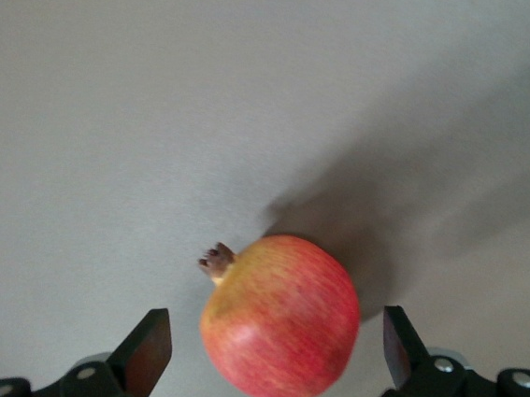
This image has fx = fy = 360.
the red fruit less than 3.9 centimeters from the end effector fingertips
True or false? True
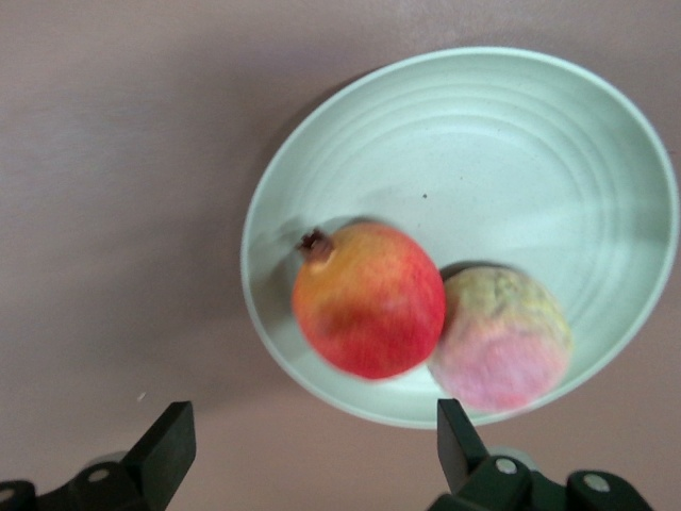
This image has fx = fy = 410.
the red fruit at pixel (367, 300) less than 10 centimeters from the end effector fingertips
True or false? True
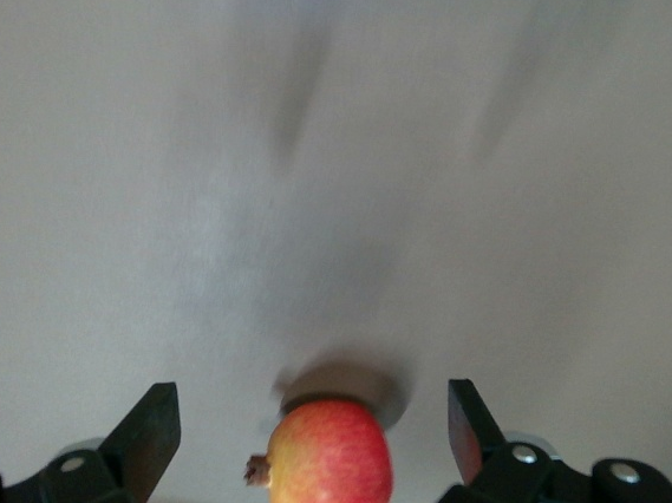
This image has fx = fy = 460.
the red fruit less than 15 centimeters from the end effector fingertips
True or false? True
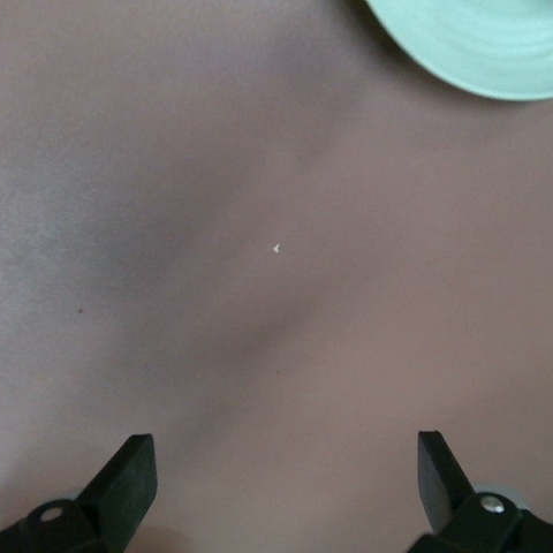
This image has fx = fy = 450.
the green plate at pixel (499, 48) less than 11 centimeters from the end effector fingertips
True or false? False
